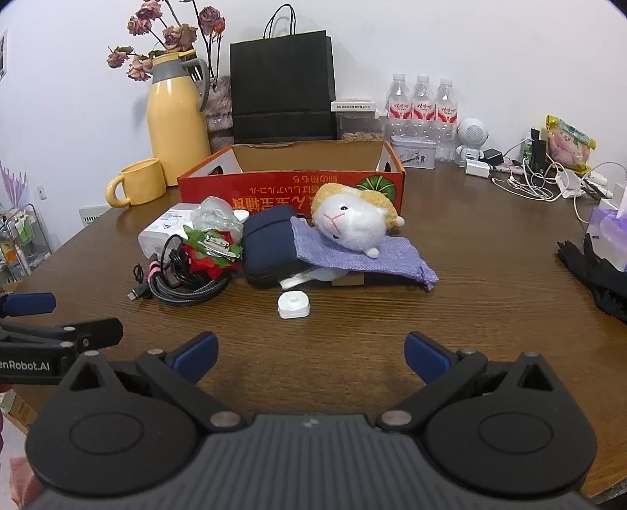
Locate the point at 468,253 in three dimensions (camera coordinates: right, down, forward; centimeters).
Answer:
(19.1, -1.0, 32.2)

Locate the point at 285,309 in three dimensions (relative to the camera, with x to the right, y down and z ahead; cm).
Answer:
(-2.4, 4.0, 24.7)

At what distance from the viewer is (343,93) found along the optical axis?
2.227ft

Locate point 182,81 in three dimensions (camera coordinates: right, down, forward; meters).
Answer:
(-0.284, -0.395, 0.505)

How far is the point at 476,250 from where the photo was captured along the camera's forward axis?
32.7 cm

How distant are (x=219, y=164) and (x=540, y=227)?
0.592m

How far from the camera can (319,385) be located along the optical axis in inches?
7.62

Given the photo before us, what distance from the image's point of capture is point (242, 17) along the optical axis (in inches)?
22.91

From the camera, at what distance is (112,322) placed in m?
0.157

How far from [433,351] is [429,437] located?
61 millimetres

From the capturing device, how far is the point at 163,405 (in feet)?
0.180

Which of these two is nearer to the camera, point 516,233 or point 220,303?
point 220,303

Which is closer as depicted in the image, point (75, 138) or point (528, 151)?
point (528, 151)

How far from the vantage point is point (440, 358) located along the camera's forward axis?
97 millimetres

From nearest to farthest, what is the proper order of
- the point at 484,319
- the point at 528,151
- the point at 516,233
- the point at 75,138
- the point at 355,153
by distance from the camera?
the point at 484,319 < the point at 516,233 < the point at 355,153 < the point at 528,151 < the point at 75,138

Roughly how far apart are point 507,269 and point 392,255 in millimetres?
149

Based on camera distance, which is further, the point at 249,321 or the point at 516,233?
the point at 516,233

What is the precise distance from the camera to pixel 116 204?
19.36 inches

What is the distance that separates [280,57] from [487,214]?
22.01 inches

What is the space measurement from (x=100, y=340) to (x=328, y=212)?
0.213 metres

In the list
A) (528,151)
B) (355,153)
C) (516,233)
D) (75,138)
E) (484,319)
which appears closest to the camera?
(484,319)

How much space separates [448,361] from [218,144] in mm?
764

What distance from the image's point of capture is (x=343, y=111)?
566 mm
